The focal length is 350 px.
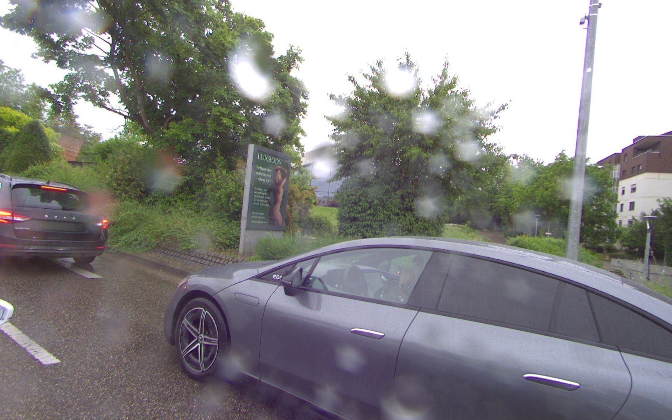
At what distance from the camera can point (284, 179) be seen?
9126 millimetres

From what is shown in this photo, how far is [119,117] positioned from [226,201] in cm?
935

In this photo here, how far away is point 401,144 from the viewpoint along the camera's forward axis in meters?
7.22

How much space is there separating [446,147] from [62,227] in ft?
22.9

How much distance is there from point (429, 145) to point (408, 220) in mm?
1574

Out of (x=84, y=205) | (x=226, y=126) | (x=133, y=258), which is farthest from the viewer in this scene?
(x=226, y=126)

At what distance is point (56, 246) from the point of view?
18.3 ft

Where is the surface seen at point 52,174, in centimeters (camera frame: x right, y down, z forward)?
(-1484, -226, 1798)

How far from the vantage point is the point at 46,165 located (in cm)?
1874

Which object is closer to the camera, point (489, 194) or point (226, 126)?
point (489, 194)

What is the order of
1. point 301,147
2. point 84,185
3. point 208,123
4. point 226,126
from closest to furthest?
point 226,126, point 208,123, point 84,185, point 301,147

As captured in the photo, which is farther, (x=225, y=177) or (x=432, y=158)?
(x=225, y=177)

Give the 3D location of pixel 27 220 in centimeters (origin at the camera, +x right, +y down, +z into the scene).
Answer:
(-478, 1, 533)

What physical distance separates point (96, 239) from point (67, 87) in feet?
36.7

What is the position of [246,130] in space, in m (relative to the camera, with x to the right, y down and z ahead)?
(-2.83, -2.67, 10.71)

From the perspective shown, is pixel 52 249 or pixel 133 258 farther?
pixel 133 258

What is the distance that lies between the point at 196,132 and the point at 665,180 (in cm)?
6554

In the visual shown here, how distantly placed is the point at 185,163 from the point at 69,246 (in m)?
6.24

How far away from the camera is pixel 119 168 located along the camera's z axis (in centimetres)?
1115

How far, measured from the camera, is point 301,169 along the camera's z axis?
2411cm

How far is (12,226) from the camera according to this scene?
523cm

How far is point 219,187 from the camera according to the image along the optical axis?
9922mm

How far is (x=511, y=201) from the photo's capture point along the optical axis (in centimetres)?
4910
